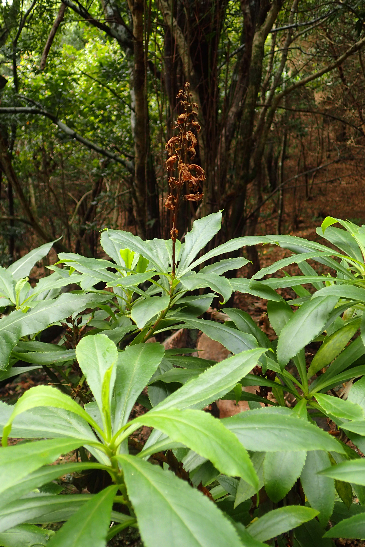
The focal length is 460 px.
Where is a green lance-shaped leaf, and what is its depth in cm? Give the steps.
Location: (204, 440)
Edge pixels: (150, 411), (256, 476)
Size in pixels = √((256 − 150)² + (476 − 411)²) = 124 px
Physical size ≈ 13.6 cm
Distance = focal length × physical size / size in pixels = 460 × 13.6 / 124 = 50.5 cm
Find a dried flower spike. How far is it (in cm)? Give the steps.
Location: (183, 156)
Edge pixels: (173, 274), (188, 82)
Size in pixels = √((188 − 173)² + (274 − 82)²) = 193 px
Physical size ≈ 29.5 cm
Distance = focal length × physical size / size in pixels = 460 × 29.5 / 193 = 70.3 cm
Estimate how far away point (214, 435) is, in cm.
50.7
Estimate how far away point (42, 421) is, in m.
0.588
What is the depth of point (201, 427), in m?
0.510
